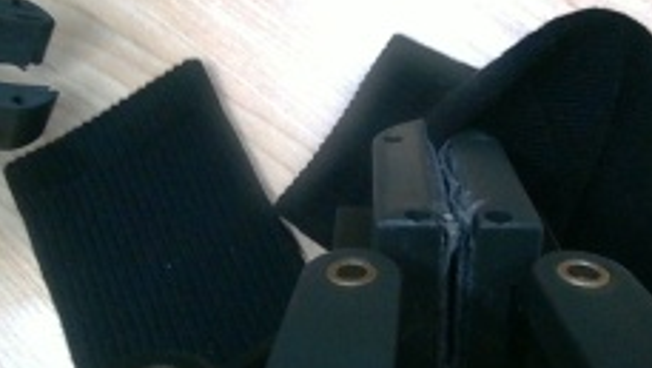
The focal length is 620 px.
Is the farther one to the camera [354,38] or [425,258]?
[354,38]

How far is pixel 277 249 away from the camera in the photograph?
0.608ft

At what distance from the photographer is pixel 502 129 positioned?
12.5 cm

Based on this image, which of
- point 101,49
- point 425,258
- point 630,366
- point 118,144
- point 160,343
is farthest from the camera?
point 101,49

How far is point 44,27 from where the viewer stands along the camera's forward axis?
8.03 inches

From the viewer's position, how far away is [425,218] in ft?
0.26

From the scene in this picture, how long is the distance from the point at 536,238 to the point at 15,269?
0.18m

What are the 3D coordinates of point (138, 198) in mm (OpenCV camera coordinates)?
(-59, 4, 200)

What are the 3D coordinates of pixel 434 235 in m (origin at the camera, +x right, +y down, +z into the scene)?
(0.014, 0.007, 0.080)

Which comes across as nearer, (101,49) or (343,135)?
(343,135)

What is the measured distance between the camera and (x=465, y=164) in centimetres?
9.5

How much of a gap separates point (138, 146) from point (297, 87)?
55 millimetres

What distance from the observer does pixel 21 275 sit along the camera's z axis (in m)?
0.20

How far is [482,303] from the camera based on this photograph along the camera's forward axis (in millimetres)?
81

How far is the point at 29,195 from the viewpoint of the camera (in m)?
0.21

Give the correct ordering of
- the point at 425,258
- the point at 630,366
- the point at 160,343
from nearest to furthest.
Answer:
1. the point at 630,366
2. the point at 425,258
3. the point at 160,343

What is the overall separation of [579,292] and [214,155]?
14.7 centimetres

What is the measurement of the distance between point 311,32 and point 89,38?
0.278 ft

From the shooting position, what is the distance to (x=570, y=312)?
0.216 ft

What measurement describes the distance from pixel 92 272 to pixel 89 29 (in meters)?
0.09

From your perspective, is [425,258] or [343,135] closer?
[425,258]

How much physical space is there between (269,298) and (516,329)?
109mm

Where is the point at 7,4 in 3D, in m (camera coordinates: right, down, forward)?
(-0.102, -0.058, 0.202)
